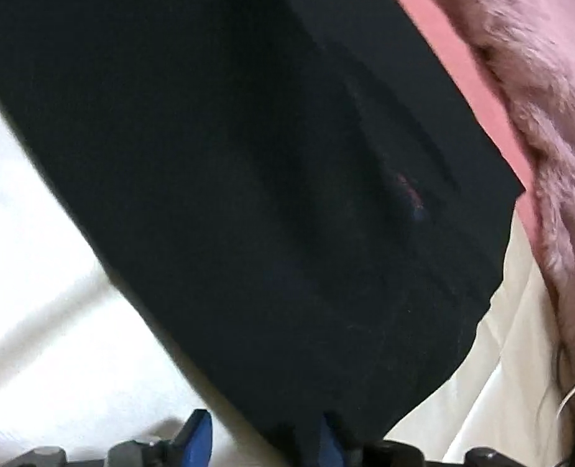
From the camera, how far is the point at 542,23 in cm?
41.5

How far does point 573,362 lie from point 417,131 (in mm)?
288

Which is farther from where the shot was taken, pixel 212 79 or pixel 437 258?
pixel 437 258

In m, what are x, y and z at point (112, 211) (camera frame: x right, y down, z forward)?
(-0.067, -0.010, 0.171)

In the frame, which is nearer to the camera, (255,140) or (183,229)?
(183,229)

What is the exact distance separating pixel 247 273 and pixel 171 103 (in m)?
0.082

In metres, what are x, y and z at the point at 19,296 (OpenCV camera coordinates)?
(-0.095, 0.019, 0.145)

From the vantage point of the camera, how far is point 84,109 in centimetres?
17.4

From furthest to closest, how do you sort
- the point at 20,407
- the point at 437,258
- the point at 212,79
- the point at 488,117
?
the point at 488,117 → the point at 437,258 → the point at 212,79 → the point at 20,407

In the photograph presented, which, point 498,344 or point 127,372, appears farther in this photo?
point 498,344

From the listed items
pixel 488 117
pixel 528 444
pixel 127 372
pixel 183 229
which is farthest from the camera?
pixel 488 117

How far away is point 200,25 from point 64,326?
0.153 metres

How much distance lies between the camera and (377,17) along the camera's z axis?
34.7cm

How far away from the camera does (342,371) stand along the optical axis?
7.93 inches

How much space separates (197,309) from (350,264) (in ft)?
0.257

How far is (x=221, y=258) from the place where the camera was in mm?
188

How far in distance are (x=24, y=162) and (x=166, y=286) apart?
76mm

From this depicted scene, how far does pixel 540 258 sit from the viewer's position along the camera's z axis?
16.28 inches

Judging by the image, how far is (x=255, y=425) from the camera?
0.575 ft

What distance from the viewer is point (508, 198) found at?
372mm

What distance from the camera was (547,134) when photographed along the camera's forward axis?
42.0 cm

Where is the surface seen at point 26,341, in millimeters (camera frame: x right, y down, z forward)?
(-91, 35, 141)

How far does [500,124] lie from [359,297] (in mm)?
319
